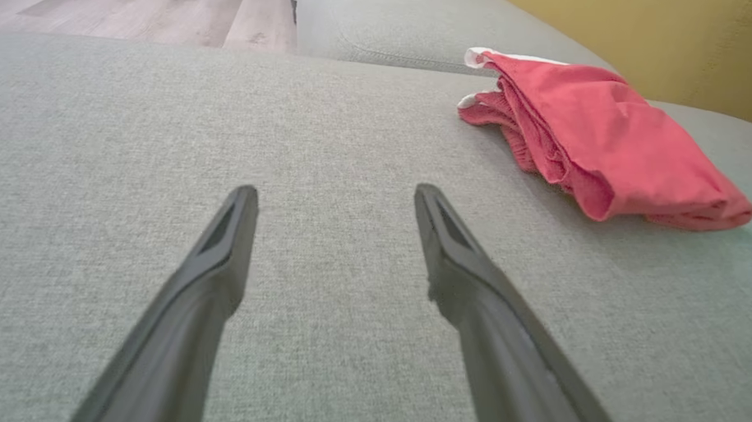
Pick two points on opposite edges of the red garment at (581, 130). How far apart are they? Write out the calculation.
Physical size ~ 20.4 cm
Endpoints: (470, 50), (719, 229)
Size in the image = sqrt((719 - 470)**2 + (229 - 50)**2) = 307 px
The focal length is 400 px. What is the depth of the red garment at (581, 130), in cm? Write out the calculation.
Distance from the camera = focal length * physical size / size in the image = 400 * 20.4 / 307 = 26.6 cm
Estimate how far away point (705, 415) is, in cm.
16.2
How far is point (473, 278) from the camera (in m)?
0.077
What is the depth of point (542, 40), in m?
0.741
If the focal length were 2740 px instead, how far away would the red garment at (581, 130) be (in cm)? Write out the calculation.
Distance from the camera = focal length * physical size / size in the image = 2740 * 20.4 / 307 = 182.1 cm
